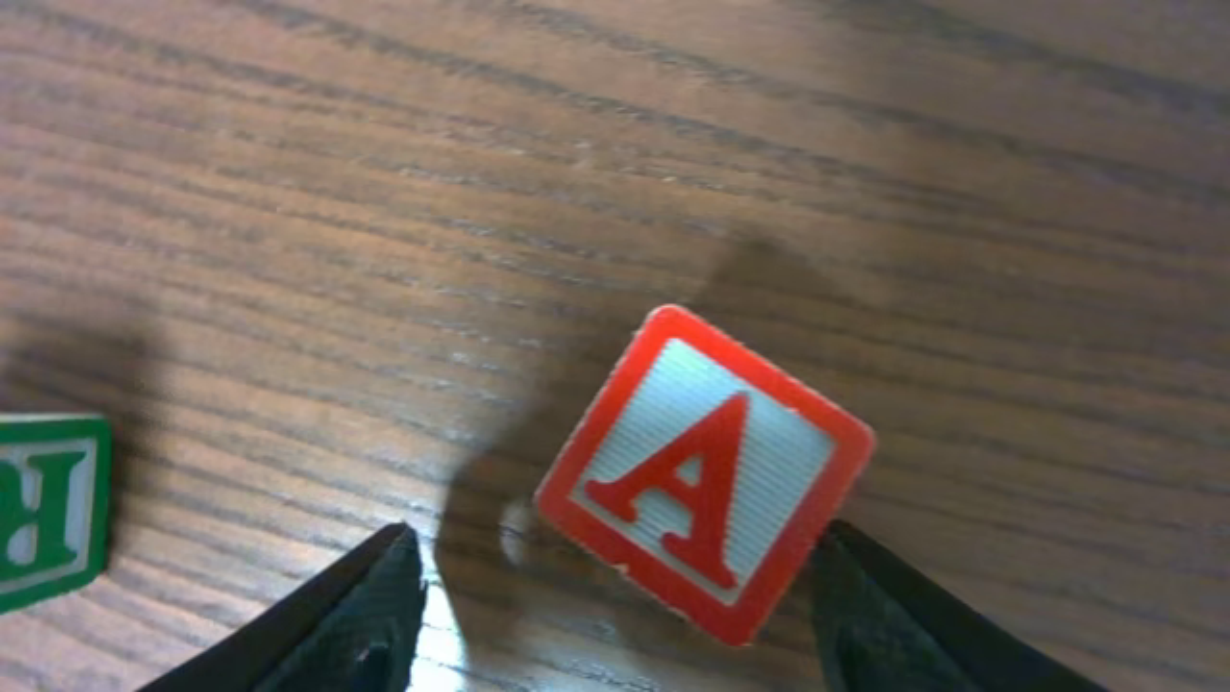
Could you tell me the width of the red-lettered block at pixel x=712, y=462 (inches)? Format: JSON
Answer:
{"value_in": 1.2}
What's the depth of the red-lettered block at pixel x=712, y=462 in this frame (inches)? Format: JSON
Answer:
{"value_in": 2.8}
